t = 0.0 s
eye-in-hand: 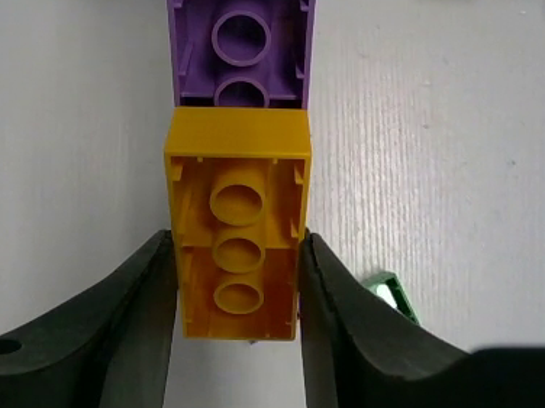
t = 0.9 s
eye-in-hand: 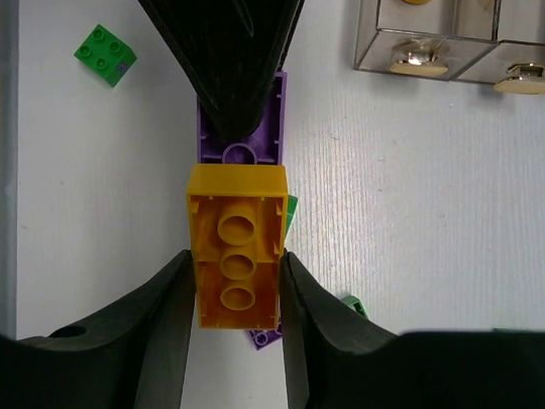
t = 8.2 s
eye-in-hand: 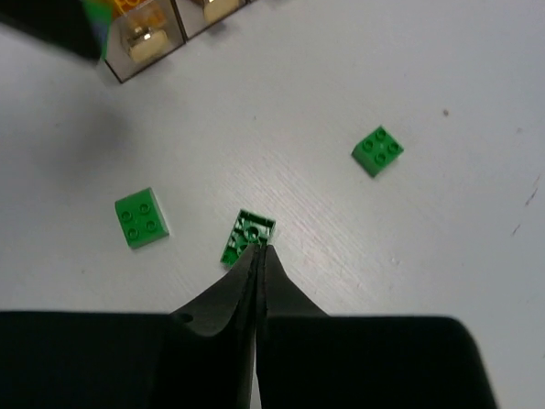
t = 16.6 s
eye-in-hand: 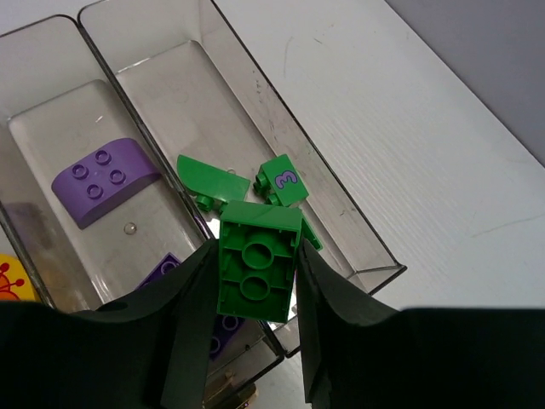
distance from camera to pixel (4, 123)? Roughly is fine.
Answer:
0.23 m.
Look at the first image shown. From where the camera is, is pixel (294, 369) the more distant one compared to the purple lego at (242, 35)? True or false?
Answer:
True.
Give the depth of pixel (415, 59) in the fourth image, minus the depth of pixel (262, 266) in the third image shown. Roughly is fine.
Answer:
0.18 m.
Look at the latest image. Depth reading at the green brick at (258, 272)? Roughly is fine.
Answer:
0.14 m.
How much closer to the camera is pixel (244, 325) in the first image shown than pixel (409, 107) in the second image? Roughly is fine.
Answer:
0.17 m.
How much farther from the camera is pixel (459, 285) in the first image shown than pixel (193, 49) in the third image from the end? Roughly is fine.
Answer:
0.20 m.
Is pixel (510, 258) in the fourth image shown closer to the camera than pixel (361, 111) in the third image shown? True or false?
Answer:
True.
